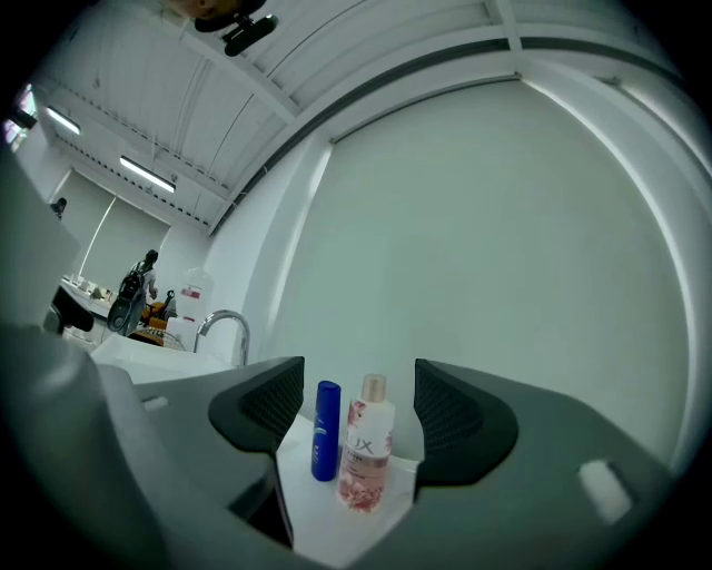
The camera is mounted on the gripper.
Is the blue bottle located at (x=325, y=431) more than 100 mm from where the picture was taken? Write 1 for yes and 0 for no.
1
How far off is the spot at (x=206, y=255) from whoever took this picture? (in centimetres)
Roughly 312.4 cm.
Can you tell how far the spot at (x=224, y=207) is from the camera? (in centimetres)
Roughly 233.3 cm.
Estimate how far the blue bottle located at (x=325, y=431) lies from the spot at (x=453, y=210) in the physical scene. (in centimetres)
Roughly 59.2 cm.
